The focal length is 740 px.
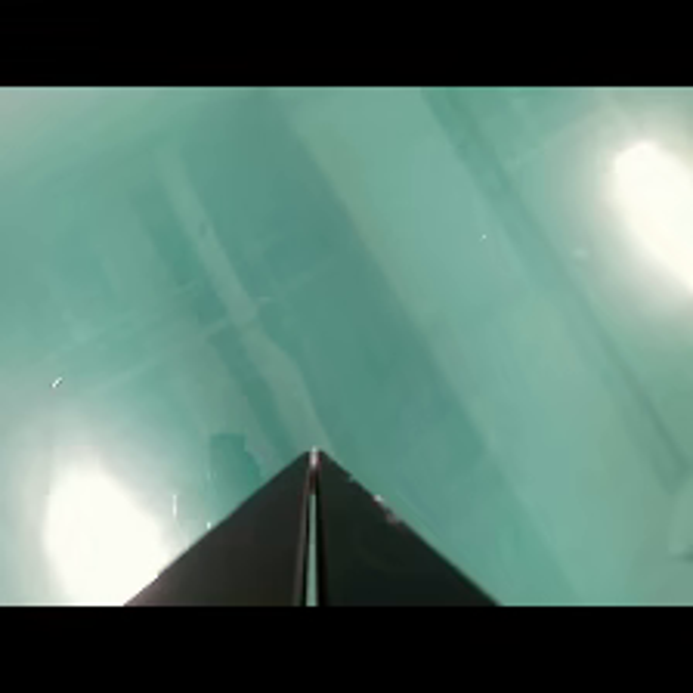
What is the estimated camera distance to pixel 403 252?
0.49 metres

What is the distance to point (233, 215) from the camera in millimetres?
497

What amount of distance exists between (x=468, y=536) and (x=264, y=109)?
316 millimetres

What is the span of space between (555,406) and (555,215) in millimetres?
131

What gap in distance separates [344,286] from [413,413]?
0.307 ft

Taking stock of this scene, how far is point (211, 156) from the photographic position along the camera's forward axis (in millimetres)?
503

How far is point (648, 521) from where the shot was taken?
0.47 m

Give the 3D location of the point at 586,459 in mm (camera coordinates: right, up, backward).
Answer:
(169, -65, -477)

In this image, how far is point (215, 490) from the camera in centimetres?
46.5

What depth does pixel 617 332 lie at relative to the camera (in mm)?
491

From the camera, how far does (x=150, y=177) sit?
0.50 m

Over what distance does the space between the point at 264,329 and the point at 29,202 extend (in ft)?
0.58

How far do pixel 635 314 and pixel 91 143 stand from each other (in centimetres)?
38.1

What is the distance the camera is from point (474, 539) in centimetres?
46.4

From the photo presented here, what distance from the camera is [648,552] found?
471mm

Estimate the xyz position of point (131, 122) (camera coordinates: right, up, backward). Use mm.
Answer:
(-130, 160, -503)

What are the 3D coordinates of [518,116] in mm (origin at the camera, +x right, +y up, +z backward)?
(135, 168, -515)

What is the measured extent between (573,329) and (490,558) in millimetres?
158
